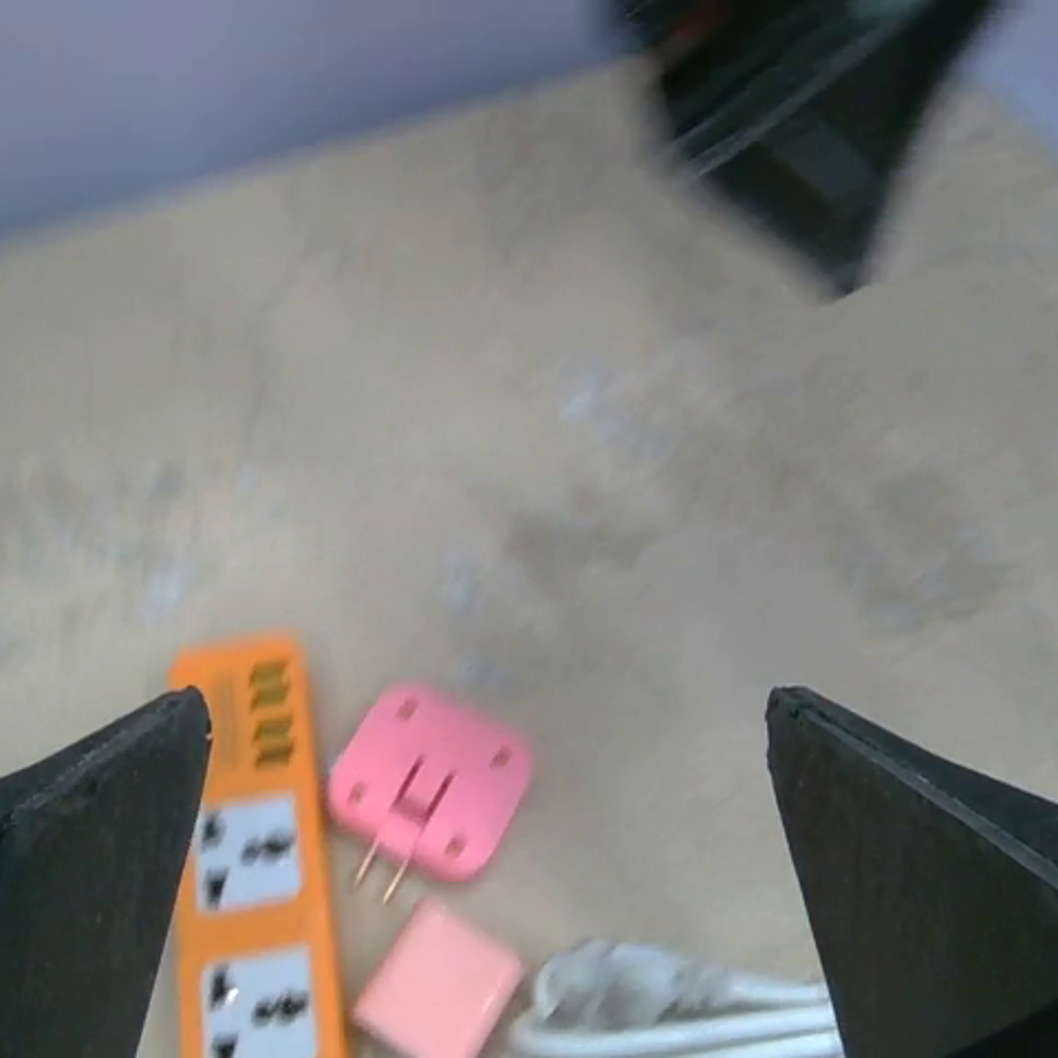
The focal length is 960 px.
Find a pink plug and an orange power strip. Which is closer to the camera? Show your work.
Pink plug: at (433, 770), depth ≈ 34.5 cm
Orange power strip: at (252, 924), depth ≈ 30.1 cm
Comparison: 30.1 < 34.5
Answer: orange power strip
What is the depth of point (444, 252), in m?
0.500
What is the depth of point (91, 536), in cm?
40.7
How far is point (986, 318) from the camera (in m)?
0.490
